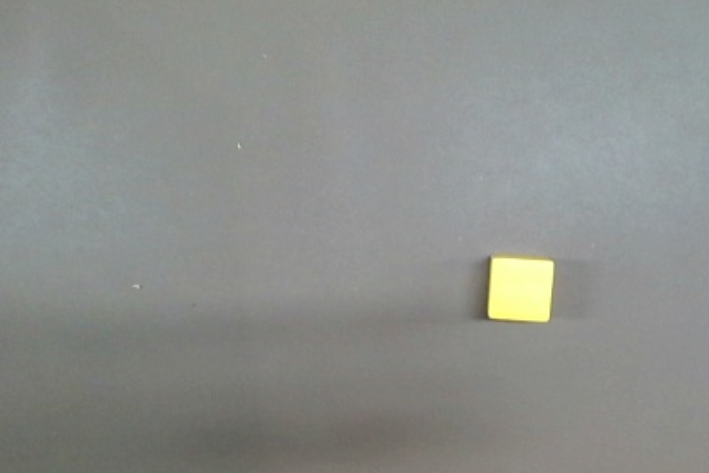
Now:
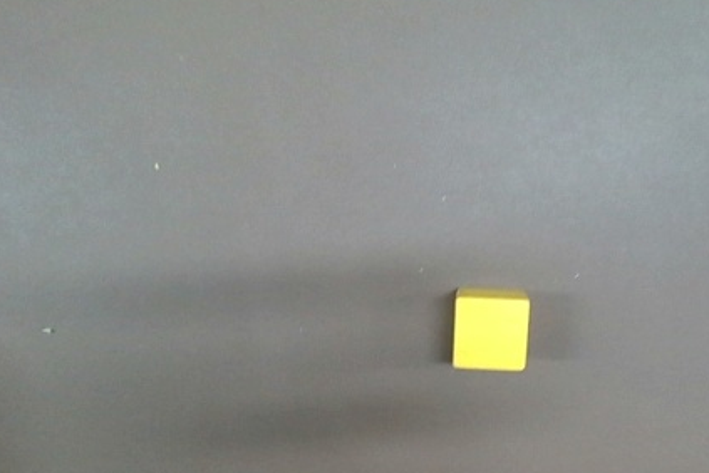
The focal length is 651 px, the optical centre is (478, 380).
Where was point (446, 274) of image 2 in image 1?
[482, 242]
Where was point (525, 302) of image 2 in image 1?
[550, 263]
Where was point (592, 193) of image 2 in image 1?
[606, 175]
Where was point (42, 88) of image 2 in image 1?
[148, 79]
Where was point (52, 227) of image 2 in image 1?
[147, 196]
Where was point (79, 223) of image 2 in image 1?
[170, 194]
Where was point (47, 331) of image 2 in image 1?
[137, 286]
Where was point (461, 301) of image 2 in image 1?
[496, 261]
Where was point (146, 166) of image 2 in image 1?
[230, 146]
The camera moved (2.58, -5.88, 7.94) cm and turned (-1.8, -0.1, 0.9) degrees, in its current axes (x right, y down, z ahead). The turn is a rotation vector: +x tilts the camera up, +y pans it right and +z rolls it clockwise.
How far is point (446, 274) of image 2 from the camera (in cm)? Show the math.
Same point in image 1: (482, 242)
Lens distortion: small
Without the rotation = (482, 242) rotated by (1.8, 0.1, -0.9) degrees = (481, 220)
Parallax in y = 220 - 274 = -54 px
Pixels from centre = 220 - 380 = -160 px
Depth = (focal length * move down - pixels from centre * move ahead) / parallax = (651 * (-5.88) - (-160) * 7.94) / (-54) = (-3827.88 - (-1270.4)) / (-54) = -2557.48 / (-54) = 47.4 cm
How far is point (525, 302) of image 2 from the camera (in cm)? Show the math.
Same point in image 1: (550, 263)
Lens distortion: small
Without the rotation = (550, 263) rotated by (1.8, 0.1, -0.9) degrees = (550, 241)
Parallax in y = 241 - 302 = -61 px
Pixels from centre = 241 - 380 = -139 px
Depth = (focal length * move down - pixels from centre * move ahead) / parallax = (651 * (-5.88) - (-139) * 7.94) / (-61) = (-3827.88 - (-1103.66)) / (-61) = -2724.22 / (-61) = 44.7 cm
